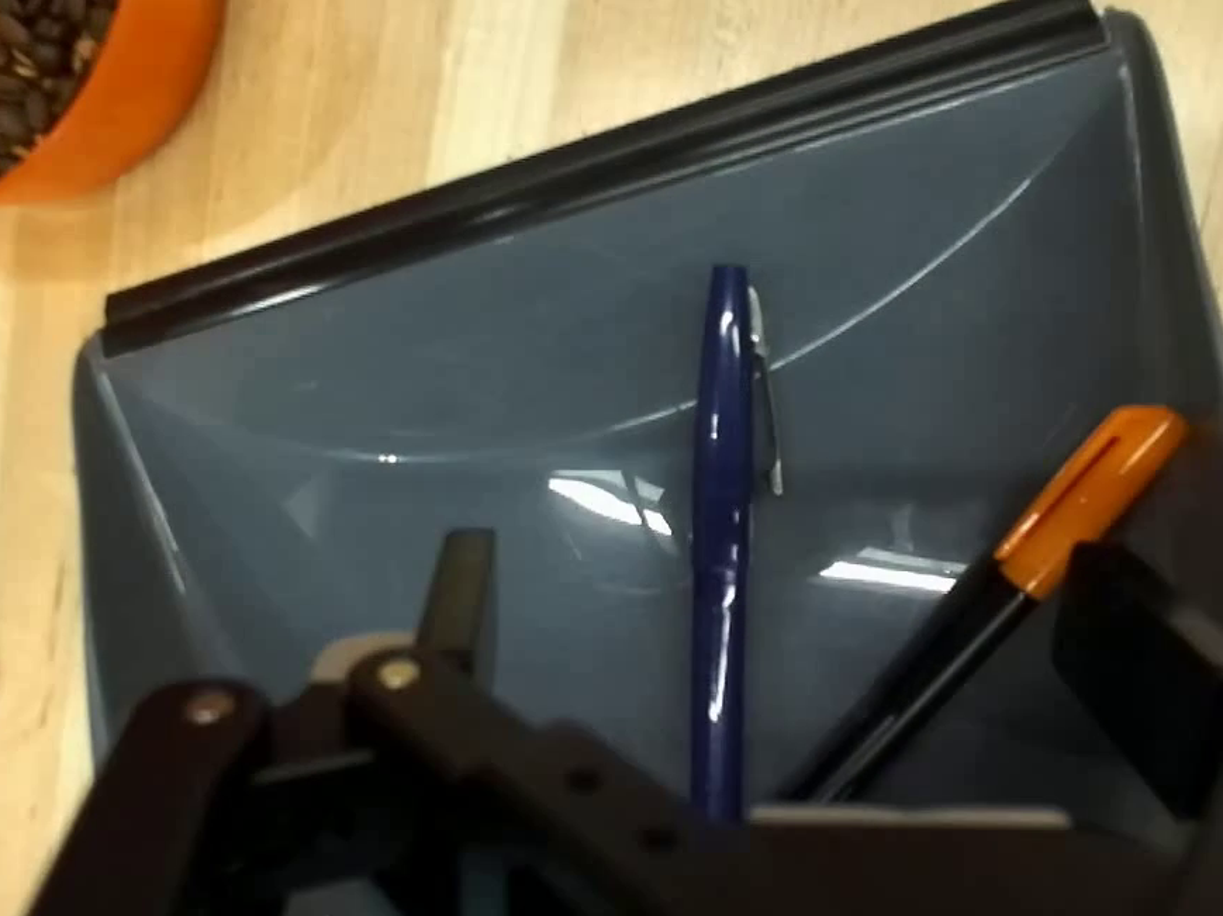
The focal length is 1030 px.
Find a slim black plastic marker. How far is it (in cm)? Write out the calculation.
Pixel: (974, 632)
Edges: (958, 585), (1010, 633)
Apparent span = sqrt((1010 - 958)^2 + (633 - 585)^2) = 71 px
Real span ≈ 1.3 cm
Depth = focal length * real span / apparent span = 1030 * 1.3 / 71 = 18.9 cm
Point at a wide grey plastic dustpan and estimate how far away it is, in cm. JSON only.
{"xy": [480, 373], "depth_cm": 23.0}
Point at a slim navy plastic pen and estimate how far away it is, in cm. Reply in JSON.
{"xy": [722, 473], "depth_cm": 21.2}
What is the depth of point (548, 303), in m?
0.225
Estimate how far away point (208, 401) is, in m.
0.245
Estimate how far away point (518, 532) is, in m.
0.232
